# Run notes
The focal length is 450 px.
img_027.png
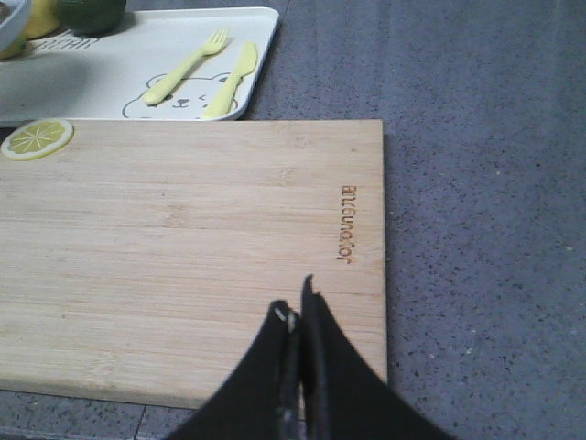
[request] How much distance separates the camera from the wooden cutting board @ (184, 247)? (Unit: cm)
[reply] 29
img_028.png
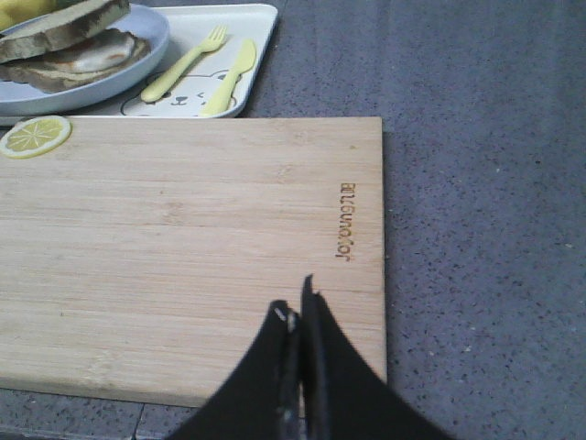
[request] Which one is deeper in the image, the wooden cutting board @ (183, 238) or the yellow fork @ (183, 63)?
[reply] yellow fork
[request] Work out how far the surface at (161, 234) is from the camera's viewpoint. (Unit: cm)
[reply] 30
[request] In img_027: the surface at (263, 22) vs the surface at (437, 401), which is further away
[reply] surface at (263, 22)
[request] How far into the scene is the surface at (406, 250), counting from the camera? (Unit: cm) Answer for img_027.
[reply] 29
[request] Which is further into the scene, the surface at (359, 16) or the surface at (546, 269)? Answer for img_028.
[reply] surface at (359, 16)
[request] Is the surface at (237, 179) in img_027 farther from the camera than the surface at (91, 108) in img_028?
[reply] no
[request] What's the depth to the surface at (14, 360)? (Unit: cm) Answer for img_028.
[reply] 24
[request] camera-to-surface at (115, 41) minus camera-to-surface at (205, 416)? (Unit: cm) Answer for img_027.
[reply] 51
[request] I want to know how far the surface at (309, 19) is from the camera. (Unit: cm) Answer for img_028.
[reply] 57
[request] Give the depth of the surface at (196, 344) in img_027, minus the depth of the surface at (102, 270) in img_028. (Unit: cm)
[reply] -4
